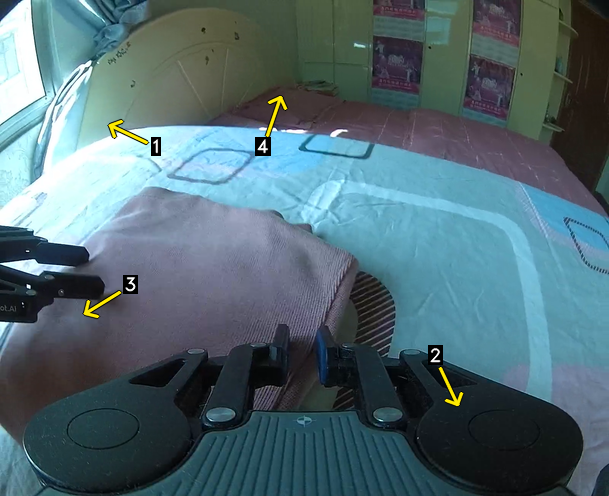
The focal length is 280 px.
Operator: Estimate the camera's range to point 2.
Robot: 56 mm, roughly.
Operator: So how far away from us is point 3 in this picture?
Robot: I'd estimate 161 mm.
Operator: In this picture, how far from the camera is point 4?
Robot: Its depth is about 1504 mm.
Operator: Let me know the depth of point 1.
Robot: Its depth is about 723 mm.
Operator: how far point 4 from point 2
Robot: My estimate is 1792 mm.
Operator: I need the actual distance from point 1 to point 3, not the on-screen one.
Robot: The distance is about 915 mm.
